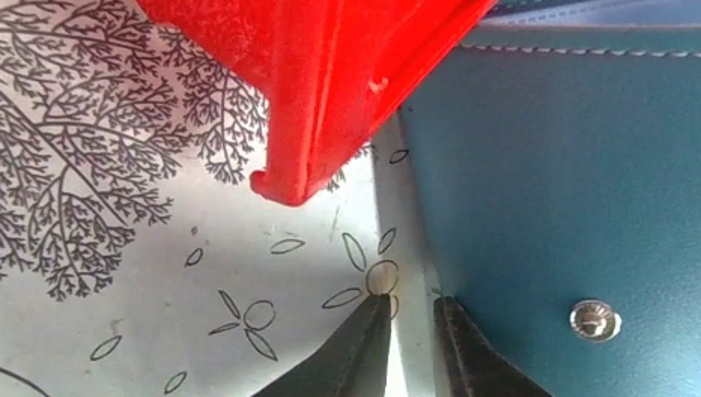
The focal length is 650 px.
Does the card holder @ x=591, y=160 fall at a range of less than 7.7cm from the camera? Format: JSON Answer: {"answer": false}
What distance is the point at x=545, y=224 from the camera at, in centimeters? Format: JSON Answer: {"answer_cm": 11.4}
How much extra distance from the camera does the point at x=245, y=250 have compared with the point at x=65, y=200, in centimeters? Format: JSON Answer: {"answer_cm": 2.1}
